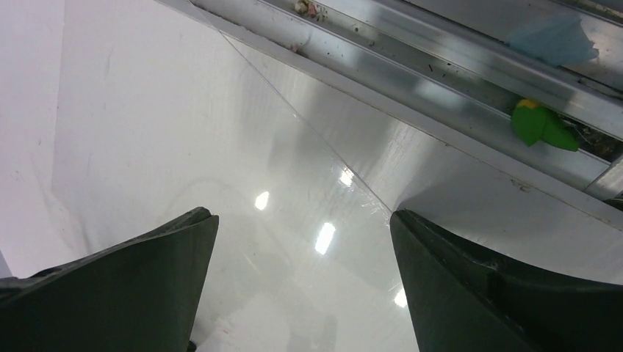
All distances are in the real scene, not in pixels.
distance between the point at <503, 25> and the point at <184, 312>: 16.6 centimeters
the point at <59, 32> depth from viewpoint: 21.3 centimeters
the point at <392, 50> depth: 14.2 centimeters
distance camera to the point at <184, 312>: 11.4 centimeters
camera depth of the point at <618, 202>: 12.1 centimeters
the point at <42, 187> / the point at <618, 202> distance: 47.2 centimeters
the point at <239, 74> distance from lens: 15.8 centimeters
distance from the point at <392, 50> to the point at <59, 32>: 22.2 centimeters
